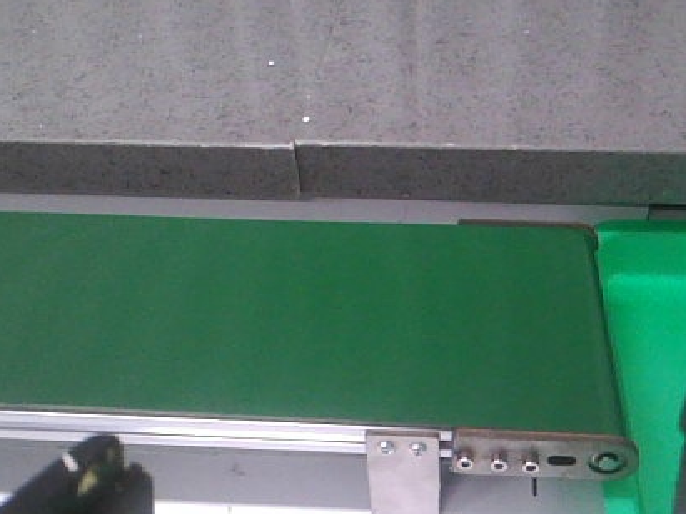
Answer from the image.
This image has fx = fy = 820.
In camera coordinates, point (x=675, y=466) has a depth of 16.5 inches.
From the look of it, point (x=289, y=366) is 15.7 inches from the camera.
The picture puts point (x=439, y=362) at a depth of 15.5 inches.
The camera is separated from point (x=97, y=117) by 21.5 inches.
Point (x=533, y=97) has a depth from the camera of 21.1 inches.
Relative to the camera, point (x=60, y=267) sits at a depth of 18.3 inches.
